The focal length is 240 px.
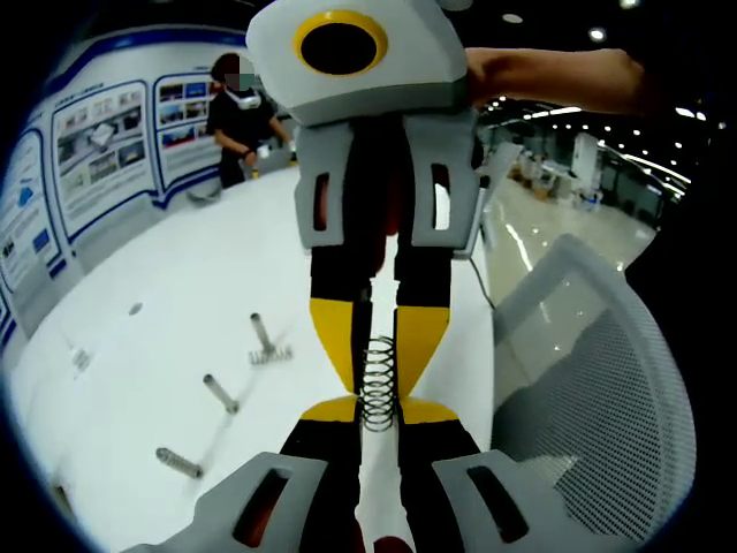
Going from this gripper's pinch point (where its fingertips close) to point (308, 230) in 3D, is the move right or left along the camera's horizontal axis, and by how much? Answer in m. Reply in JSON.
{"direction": "left", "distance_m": 0.031}

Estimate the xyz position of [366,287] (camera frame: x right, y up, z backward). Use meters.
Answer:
(-0.002, -0.002, -0.107)

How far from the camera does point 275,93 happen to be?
0.067 metres

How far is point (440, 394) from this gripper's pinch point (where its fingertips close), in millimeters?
142

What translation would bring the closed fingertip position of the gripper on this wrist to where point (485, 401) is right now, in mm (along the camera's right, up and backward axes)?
(115, -66, -100)

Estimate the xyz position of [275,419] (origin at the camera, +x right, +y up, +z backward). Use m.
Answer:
(-0.095, -0.135, -0.199)

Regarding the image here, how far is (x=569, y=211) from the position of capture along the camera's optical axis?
137.94 inches

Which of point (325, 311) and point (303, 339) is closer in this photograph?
point (325, 311)

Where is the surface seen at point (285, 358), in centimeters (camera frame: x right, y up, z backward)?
(-10.2, -8.9, -26.2)

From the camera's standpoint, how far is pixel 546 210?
11.144 feet

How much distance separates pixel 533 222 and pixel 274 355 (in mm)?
3685

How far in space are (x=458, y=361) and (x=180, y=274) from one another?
21.16 inches

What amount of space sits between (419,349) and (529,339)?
9.93 inches

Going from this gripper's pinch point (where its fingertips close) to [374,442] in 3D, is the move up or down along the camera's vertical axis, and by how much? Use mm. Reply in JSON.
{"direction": "down", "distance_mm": 86}

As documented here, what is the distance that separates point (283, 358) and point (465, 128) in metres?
0.276

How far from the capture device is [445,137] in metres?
0.082

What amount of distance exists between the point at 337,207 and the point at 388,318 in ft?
0.791

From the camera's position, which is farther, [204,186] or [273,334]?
[204,186]

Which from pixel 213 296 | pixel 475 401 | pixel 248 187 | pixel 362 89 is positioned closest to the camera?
pixel 362 89

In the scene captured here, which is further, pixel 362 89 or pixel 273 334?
pixel 273 334

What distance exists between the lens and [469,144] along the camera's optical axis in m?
0.080

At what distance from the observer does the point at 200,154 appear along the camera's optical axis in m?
1.698

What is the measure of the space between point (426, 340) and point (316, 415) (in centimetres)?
5.1

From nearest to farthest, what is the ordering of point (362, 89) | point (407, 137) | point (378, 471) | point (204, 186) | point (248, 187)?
point (362, 89) < point (407, 137) < point (378, 471) < point (248, 187) < point (204, 186)

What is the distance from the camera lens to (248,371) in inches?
9.54

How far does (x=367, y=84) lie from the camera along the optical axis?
64mm

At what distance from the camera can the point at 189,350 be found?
25.4 centimetres
